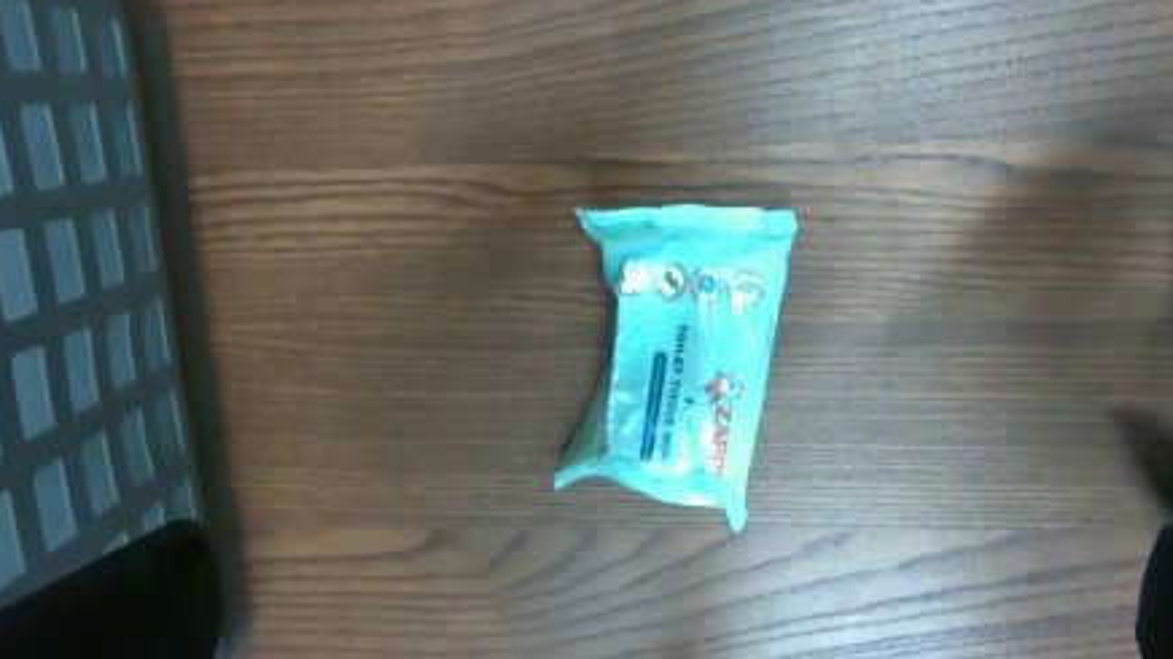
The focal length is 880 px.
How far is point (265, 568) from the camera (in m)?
0.399
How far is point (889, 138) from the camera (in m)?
0.342
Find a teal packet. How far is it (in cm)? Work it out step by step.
Location: (695, 259)
Edge pixels: (663, 498), (687, 206)
Apparent span = sqrt((687 - 663)**2 + (498 - 206)**2) = 293 px
True span ~ 11.7 cm
Depth = focal length * true span / apparent span = 880 * 11.7 / 293 = 35.1 cm
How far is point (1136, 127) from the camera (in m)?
0.333
